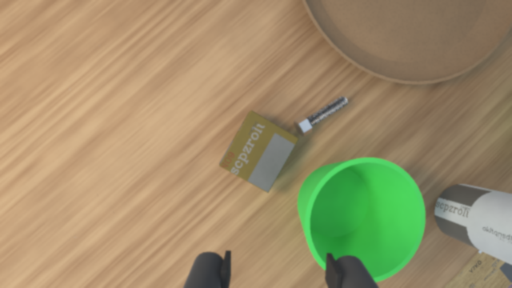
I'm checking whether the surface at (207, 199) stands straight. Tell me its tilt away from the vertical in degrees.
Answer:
90°
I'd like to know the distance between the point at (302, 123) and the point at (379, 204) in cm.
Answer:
12.4 cm
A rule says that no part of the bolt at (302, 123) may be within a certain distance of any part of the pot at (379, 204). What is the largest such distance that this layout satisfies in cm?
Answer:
3.8 cm
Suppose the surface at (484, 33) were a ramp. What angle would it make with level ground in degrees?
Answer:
29°
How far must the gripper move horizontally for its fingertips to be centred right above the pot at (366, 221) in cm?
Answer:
10.7 cm
